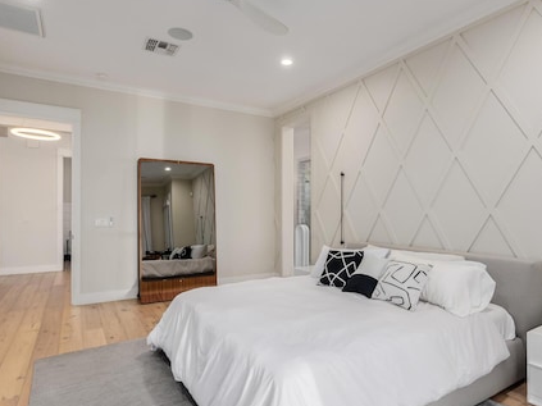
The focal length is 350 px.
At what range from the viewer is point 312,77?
4.24 m

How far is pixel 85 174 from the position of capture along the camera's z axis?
458cm

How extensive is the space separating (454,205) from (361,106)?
160 centimetres

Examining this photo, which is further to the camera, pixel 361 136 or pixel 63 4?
pixel 361 136

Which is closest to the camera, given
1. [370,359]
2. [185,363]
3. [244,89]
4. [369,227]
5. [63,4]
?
[370,359]

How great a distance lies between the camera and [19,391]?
95.6 inches

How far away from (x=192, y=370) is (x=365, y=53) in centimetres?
322

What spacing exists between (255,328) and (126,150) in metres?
3.68

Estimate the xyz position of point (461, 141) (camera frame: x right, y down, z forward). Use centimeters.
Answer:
(161, -51, 283)

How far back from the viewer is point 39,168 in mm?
7393

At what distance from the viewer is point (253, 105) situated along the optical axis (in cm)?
551

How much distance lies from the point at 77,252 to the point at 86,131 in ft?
4.88

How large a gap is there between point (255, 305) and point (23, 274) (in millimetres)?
6529

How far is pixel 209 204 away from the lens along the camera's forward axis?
5258mm

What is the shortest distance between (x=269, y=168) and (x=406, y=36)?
9.89 ft

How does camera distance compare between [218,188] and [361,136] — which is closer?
[361,136]

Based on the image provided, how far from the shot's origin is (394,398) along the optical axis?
60.0 inches

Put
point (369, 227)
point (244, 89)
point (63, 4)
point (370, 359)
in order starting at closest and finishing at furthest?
point (370, 359)
point (63, 4)
point (369, 227)
point (244, 89)

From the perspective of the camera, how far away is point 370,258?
2786mm

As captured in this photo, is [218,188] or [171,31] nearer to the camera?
[171,31]

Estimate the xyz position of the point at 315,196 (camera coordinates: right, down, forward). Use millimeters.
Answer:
(618, -79, 4652)

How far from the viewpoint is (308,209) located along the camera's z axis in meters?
7.26

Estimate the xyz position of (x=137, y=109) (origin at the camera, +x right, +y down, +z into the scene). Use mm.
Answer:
(-1713, -1216, 4878)
